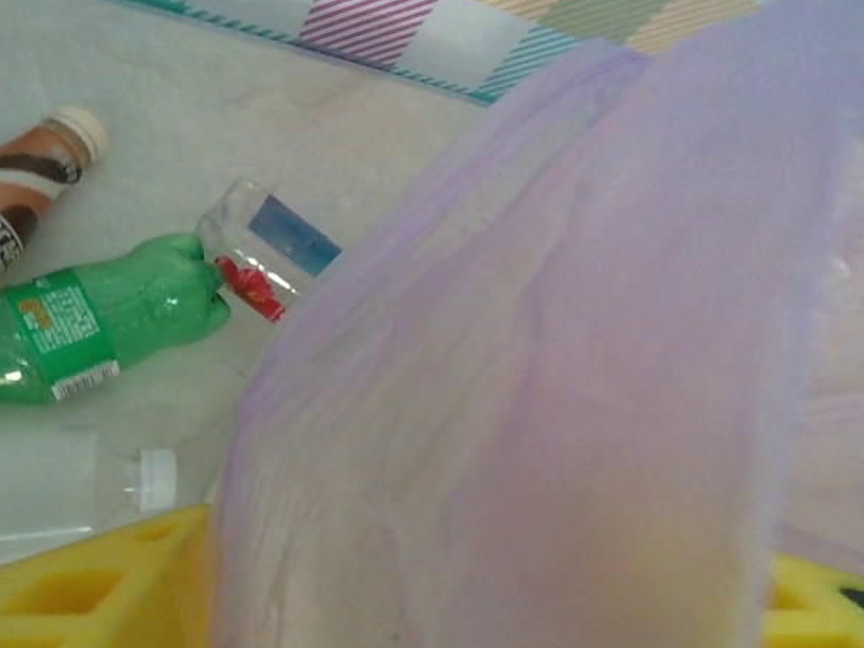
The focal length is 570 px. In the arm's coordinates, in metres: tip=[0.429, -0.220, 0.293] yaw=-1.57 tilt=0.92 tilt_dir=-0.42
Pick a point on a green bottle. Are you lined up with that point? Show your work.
Green bottle: at (83, 326)
Spot straight below the gripper: (166, 532)
Gap right in the picture ≈ -0.057 m
Gap up in the picture ≈ 0.093 m
Picture right, in the arm's axes = (cos(yaw), sin(yaw)) = (cos(-1.57), sin(-1.57)) = (0.001, -1.000)
Picture up, in the arm's axes = (-sin(yaw), cos(yaw)) = (1.000, 0.001)
Move = gap right * picture right + gap up * picture up = -0.057 * (0.001, -1.000) + 0.093 * (1.000, 0.001) = (0.093, 0.057) m
New position = tip + move = (0.429, -0.220) + (0.093, 0.057) = (0.522, -0.163) m
Length of the move = sqrt(0.093^2 + 0.057^2) = 0.109 m
Lined up (within 0.02 m)? 0.109 >= 0.02, so no
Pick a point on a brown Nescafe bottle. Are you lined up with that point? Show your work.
Brown Nescafe bottle: at (2, 224)
Spot straight below the gripper: (166, 532)
Gap right in the picture ≈ -0.101 m
Gap up in the picture ≈ 0.141 m
Picture right, in the arm's axes = (cos(yaw), sin(yaw)) = (cos(-1.57), sin(-1.57)) = (0.001, -1.000)
Picture up, in the arm's axes = (-sin(yaw), cos(yaw)) = (1.000, 0.001)
Move = gap right * picture right + gap up * picture up = -0.101 * (0.001, -1.000) + 0.141 * (1.000, 0.001) = (0.141, 0.101) m
New position = tip + move = (0.429, -0.220) + (0.141, 0.101) = (0.570, -0.119) m
Length of the move = sqrt(0.141^2 + 0.101^2) = 0.173 m
Lined up (within 0.02 m)? 0.173 >= 0.02, so no
